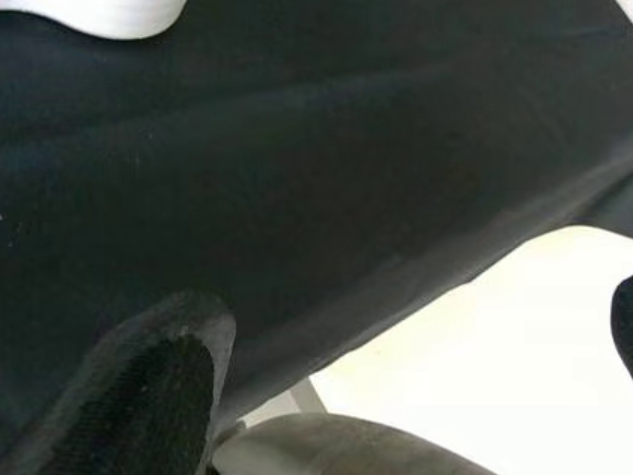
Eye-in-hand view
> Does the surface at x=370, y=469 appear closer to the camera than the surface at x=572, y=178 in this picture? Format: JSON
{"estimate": true}
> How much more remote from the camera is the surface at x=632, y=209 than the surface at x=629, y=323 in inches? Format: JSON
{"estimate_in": 22.1}
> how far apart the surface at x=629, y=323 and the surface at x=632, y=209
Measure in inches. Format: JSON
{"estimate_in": 25.2}
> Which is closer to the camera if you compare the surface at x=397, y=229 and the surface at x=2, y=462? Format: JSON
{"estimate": "surface at x=2, y=462"}
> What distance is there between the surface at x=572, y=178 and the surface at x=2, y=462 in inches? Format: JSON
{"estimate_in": 19.2}
